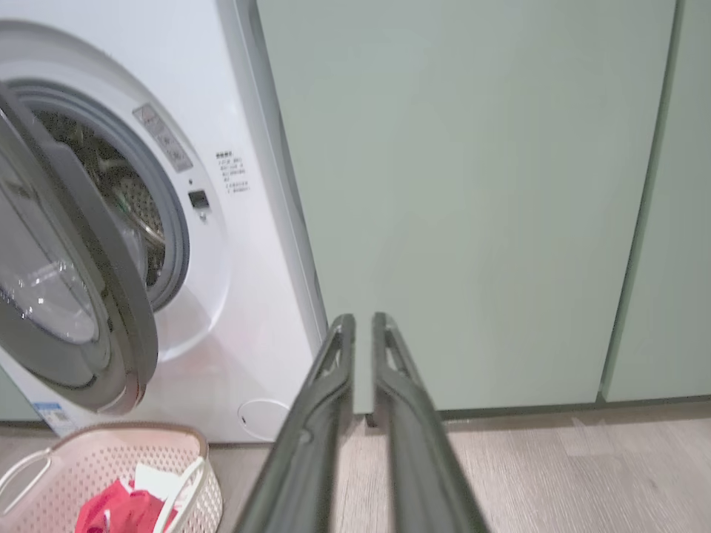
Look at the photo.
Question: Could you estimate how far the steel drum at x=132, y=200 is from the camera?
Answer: Approximately 20.1 inches

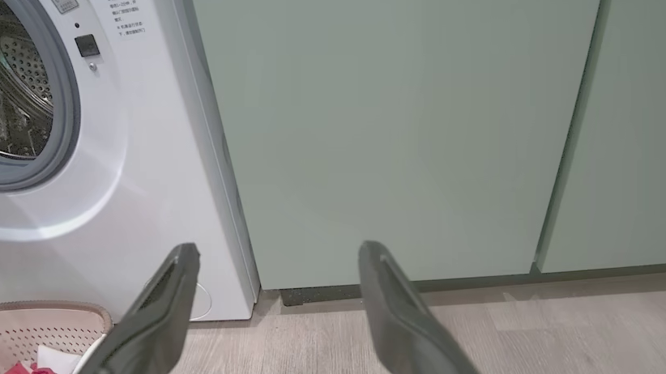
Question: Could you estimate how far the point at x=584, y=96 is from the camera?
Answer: Approximately 19.7 inches

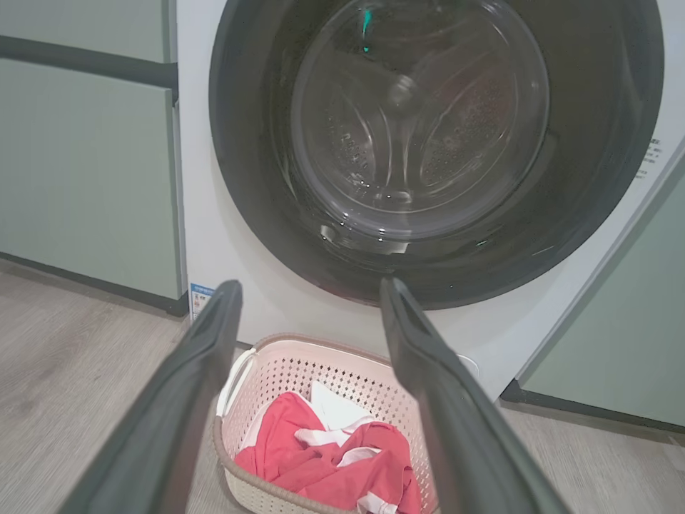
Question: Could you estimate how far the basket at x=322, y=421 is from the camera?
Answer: Approximately 22.2 inches

